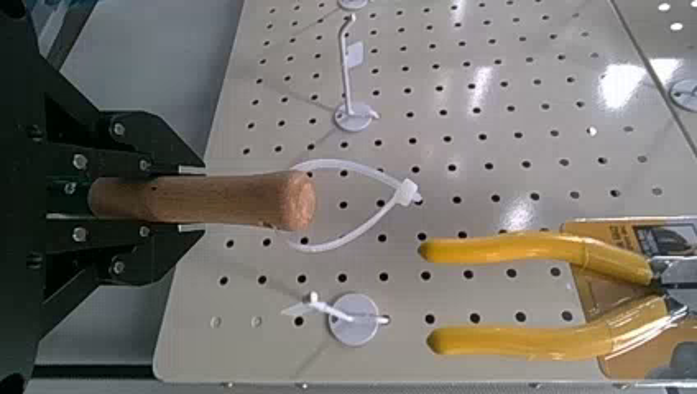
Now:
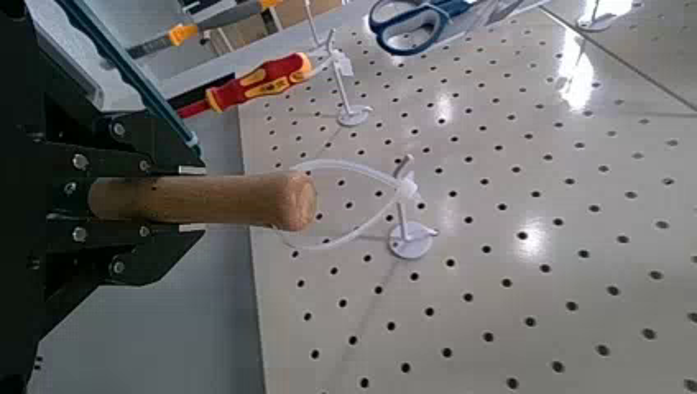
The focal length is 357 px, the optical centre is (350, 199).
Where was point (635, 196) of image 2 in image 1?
[557, 135]
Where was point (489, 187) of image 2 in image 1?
[440, 94]
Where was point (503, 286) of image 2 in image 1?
[411, 171]
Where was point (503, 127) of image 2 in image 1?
[481, 48]
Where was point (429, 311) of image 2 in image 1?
[344, 173]
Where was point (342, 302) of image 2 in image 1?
[278, 149]
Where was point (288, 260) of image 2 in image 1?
[247, 105]
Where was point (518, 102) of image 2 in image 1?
[506, 30]
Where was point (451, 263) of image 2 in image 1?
[379, 144]
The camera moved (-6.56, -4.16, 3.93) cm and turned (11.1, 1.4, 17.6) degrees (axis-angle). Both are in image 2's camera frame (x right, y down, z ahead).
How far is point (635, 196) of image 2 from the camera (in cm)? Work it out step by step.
Same point in image 1: (557, 135)
Lens distortion: small
Without the rotation = (557, 135) rotated by (-11.1, -1.4, -17.6) degrees = (522, 149)
Disparity in x = 522 - 635 = -113 px
Pixels from centre = 522 - 350 = 172 px
Depth = (focal length * move right - pixels from centre * move ahead) / disparity = (357 * (-6.56) - 172 * 3.93) / (-113) = (-2341.92 - 675.96) / (-113) = -3017.88 / (-113) = 26.7 cm
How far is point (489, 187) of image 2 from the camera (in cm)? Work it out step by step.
Same point in image 1: (440, 94)
Lens distortion: small
Without the rotation = (440, 94) rotated by (-11.1, -1.4, -17.6) degrees = (403, 146)
Disparity in x = 403 - 489 = -86 px
Pixels from centre = 403 - 350 = 53 px
Depth = (focal length * move right - pixels from centre * move ahead) / disparity = (357 * (-6.56) - 53 * 3.93) / (-86) = (-2341.92 - 208.29) / (-86) = -2550.21 / (-86) = 29.7 cm
